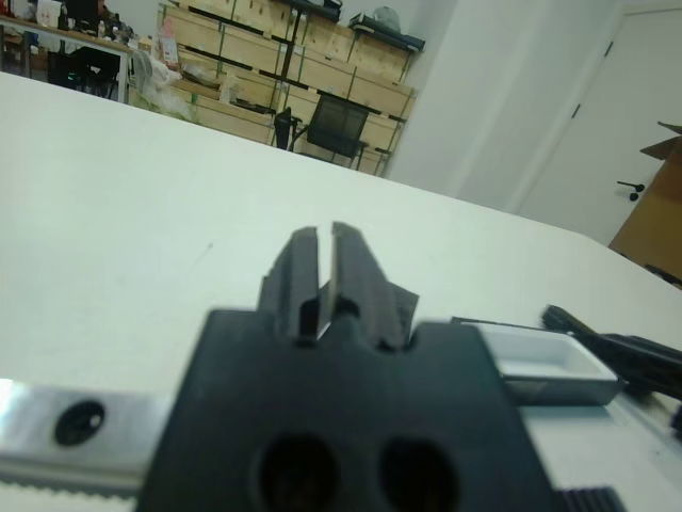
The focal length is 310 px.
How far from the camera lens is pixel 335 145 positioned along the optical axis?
2480 millimetres

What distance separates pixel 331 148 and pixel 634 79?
2193 millimetres

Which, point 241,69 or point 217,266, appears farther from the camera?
point 241,69

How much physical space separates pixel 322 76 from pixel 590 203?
2.249 metres

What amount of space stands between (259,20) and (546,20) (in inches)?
86.85

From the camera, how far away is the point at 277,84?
256.4 cm

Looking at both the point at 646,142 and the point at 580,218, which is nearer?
the point at 646,142

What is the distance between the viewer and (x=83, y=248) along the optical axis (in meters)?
0.186

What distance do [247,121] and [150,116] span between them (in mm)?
2064

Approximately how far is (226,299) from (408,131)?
111.46 inches

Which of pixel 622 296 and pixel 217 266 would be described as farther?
pixel 622 296

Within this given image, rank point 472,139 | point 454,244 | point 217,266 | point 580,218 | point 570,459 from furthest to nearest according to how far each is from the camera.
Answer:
point 472,139, point 580,218, point 454,244, point 217,266, point 570,459

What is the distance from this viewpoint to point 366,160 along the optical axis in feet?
9.245

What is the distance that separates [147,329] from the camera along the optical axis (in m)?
0.148

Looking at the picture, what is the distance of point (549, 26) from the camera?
2.346 meters

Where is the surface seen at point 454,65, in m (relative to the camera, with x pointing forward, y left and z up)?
(2.472, -1.045, 1.512)

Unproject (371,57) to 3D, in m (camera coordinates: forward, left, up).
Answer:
(2.691, -0.423, 1.716)

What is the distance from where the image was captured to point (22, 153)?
0.276 m

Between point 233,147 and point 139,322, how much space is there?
44.2 centimetres

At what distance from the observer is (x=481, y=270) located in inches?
14.16

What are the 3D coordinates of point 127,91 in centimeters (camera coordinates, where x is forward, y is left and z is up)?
(232.9, 145.0, 123.8)

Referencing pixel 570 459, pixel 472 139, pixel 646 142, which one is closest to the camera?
pixel 570 459

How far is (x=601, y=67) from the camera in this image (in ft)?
7.867
